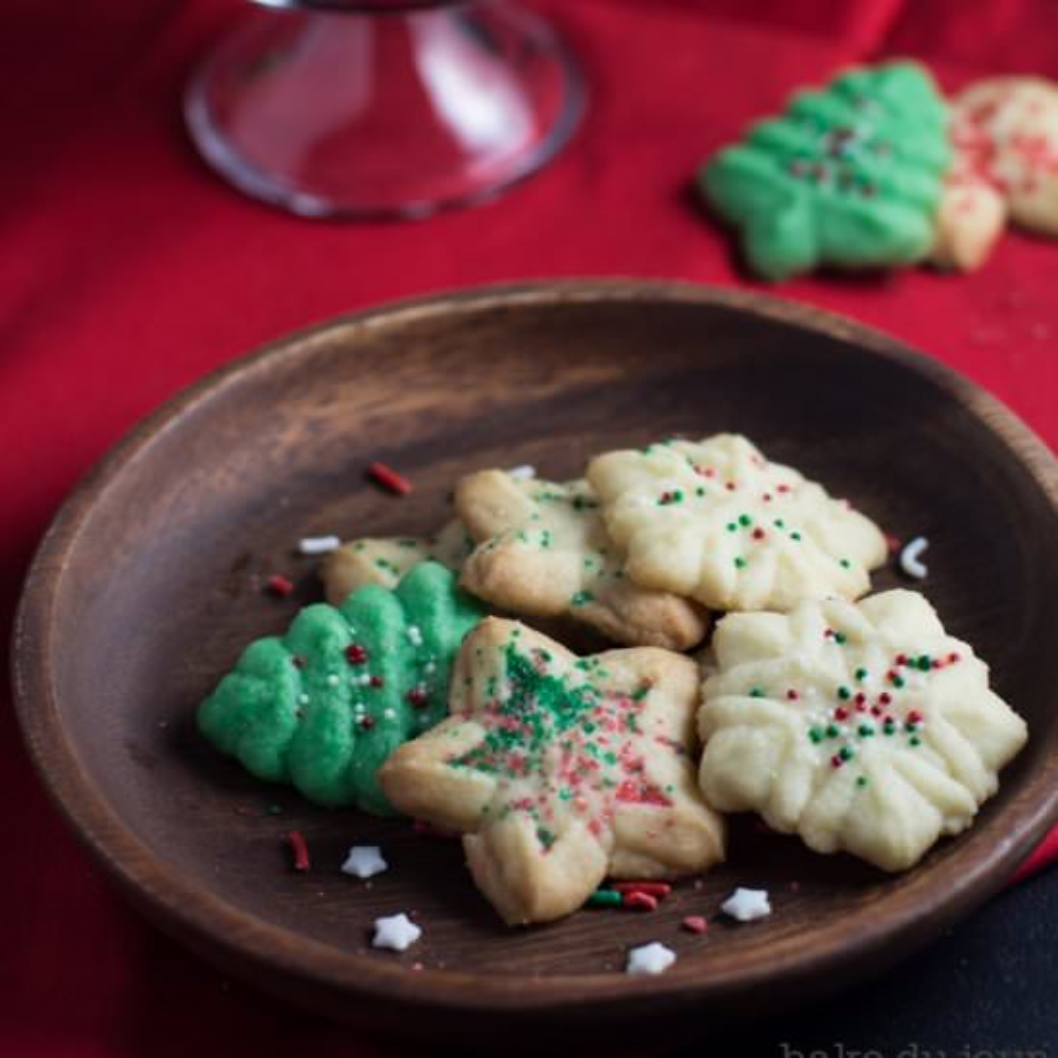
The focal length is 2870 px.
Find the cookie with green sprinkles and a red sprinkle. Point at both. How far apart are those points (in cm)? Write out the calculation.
Cookie with green sprinkles: at (560, 772), depth ≈ 35.6 cm
Red sprinkle: at (643, 887), depth ≈ 35.6 cm
Offset across the image ≈ 1.8 cm
Depth offset = 35.6 - 35.6 = 0.0 cm
Straight-line distance = √(offset across the image² + depth offset²) = √(1.8² + 0.0²) = 1.8 cm
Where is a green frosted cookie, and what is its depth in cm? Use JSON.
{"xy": [343, 687], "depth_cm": 37.4}
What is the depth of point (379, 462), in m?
0.427
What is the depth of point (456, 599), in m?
0.383
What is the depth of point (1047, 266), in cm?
49.6
